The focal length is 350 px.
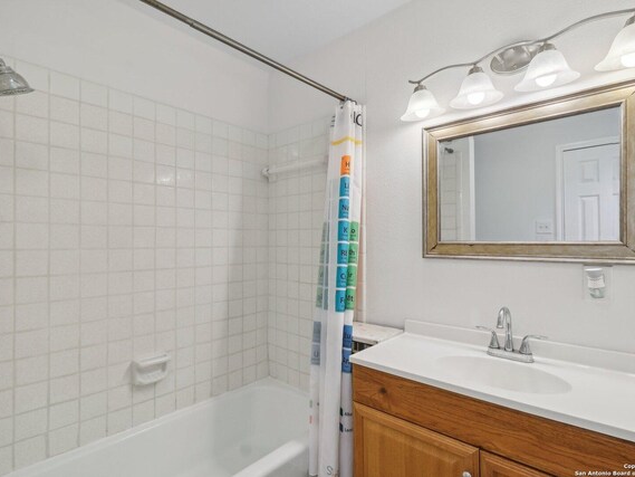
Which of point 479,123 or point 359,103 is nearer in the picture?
point 479,123

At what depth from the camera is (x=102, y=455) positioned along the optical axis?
1593mm

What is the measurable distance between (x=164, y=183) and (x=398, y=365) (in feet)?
4.83

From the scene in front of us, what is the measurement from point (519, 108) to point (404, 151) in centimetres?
51

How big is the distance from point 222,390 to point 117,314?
0.81 metres

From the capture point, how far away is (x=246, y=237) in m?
2.27

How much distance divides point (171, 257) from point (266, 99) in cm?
127

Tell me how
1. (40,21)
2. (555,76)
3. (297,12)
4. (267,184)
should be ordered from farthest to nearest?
(267,184)
(297,12)
(40,21)
(555,76)

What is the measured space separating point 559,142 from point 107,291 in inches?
80.4

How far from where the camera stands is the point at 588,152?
1263 millimetres

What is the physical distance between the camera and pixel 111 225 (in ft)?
5.48

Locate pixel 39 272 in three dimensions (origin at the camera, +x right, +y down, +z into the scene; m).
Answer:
(-1.18, 0.14, 1.46)

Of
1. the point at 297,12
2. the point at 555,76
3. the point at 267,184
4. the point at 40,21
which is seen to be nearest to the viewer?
the point at 555,76

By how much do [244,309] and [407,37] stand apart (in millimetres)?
1802

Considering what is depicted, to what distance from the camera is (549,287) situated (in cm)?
133

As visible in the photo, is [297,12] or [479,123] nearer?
[479,123]

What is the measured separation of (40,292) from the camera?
1.47m

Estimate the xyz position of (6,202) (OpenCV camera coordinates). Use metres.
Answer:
(-1.25, -0.14, 1.38)

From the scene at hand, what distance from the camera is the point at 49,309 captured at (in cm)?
149

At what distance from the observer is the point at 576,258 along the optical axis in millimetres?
1269

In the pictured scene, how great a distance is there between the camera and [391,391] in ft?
4.22

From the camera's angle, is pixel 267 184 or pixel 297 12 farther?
pixel 267 184

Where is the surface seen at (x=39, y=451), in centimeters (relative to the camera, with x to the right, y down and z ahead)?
(-117, 90, 146)
